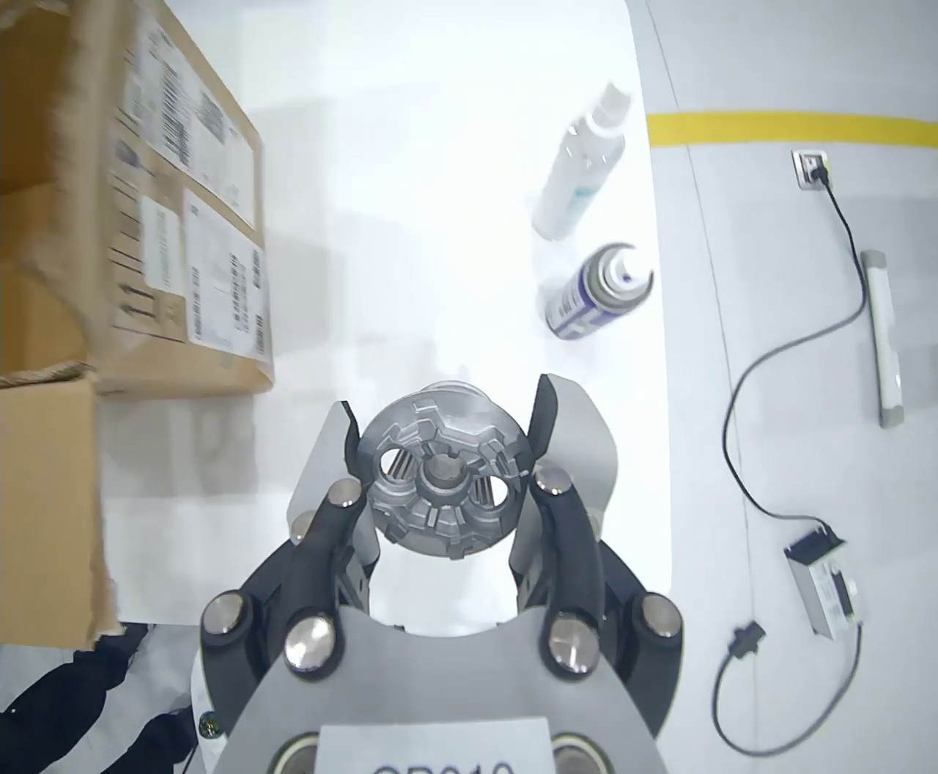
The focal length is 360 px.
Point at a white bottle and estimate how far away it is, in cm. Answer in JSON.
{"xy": [583, 171], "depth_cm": 21.9}
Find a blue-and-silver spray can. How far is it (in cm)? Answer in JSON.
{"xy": [599, 292], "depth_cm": 21.6}
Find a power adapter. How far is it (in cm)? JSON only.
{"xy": [823, 578], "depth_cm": 77.0}
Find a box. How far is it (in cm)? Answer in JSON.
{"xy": [184, 215], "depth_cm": 21.5}
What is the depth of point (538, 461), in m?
0.09
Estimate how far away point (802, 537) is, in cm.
82.6
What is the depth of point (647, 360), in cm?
30.2
